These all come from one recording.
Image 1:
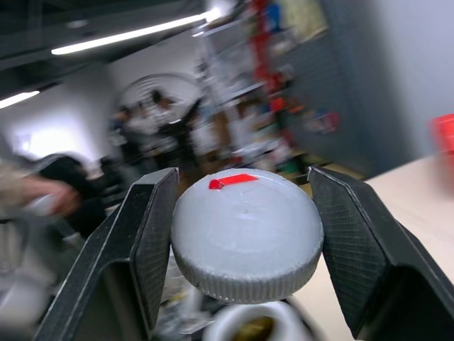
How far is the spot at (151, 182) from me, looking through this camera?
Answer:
0.078 m.
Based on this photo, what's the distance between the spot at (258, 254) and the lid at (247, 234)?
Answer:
0.007 m.
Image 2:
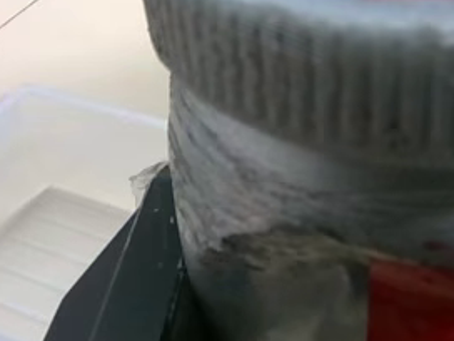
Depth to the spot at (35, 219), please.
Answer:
0.293 m.
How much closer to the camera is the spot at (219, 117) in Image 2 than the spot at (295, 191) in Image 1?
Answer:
0.042 m.
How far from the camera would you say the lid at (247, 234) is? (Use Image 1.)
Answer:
0.080 m.
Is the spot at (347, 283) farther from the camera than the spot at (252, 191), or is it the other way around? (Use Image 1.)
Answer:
The spot at (252, 191).
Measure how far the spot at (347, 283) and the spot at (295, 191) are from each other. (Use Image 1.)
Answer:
0.034 m.
